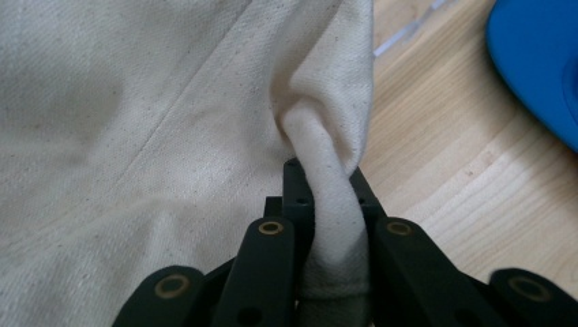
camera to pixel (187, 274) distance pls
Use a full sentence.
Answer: The z-distance from the camera to pixel (187, 274) is 6.2 centimeters.
